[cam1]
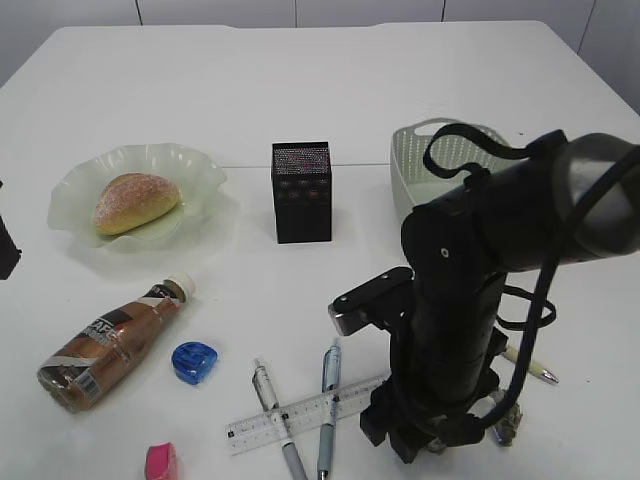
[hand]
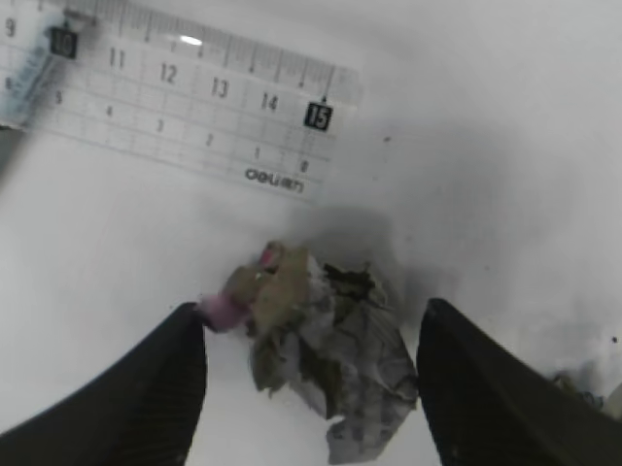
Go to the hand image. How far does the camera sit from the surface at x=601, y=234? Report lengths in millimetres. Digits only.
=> 115
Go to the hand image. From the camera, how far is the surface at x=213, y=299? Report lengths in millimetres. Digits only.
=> 119
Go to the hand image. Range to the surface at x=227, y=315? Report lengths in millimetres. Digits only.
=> 112
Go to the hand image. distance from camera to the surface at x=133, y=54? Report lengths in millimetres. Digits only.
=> 92
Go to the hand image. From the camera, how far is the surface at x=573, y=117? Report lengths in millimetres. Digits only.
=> 104
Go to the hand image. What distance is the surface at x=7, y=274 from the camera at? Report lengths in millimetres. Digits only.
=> 124
